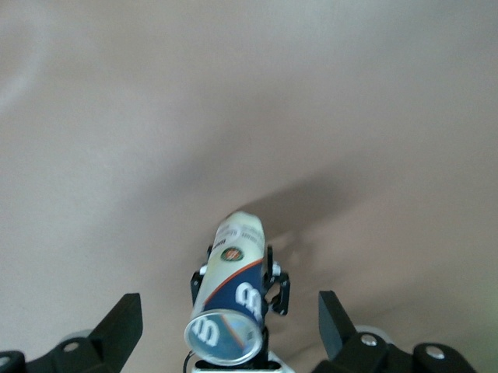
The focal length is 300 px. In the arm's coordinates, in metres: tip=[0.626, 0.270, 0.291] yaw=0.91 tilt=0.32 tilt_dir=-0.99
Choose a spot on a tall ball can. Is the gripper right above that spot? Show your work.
Tall ball can: pixel (226, 325)
Where the gripper would land: (262, 147)
Error right in the picture ≈ -0.021 m
Error up in the picture ≈ -0.113 m
Picture right, in the arm's axes = (cos(yaw), sin(yaw)) = (cos(0.91), sin(0.91)) = (0.614, 0.790)
Picture up, in the arm's axes = (-sin(yaw), cos(yaw)) = (-0.790, 0.614)
Move = error right × picture right + error up × picture up = -0.021 × (0.614, 0.790) + (-0.113) × (-0.790, 0.614) = (0.076, -0.086) m
New position = tip + move = (0.626, 0.270) + (0.076, -0.086) = (0.702, 0.184) m
Length of the move = √(0.076² + (-0.086)²) = 0.115 m
Lined up (within 0.02 m)? 0.115 ≥ 0.02, so no
